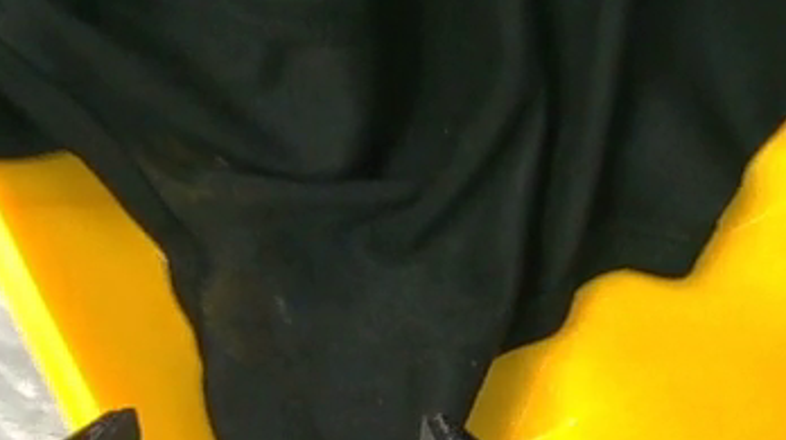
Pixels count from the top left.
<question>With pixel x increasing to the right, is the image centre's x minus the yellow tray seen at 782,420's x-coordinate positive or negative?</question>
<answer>Negative</answer>
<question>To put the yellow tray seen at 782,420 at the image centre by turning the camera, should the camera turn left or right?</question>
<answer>Right</answer>
